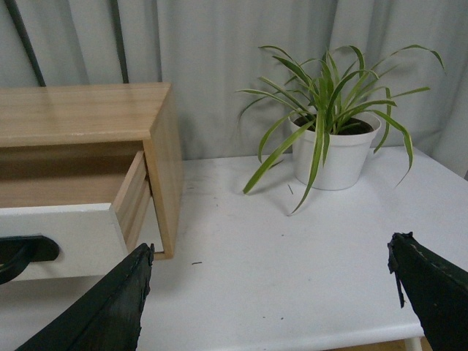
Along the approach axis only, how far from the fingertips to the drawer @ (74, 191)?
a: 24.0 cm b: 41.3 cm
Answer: a: 24.0 cm
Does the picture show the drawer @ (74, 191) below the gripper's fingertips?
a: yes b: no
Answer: b: no
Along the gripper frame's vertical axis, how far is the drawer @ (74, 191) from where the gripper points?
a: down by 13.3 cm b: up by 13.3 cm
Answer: a: down by 13.3 cm
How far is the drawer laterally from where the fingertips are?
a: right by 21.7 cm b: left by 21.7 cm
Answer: b: left by 21.7 cm
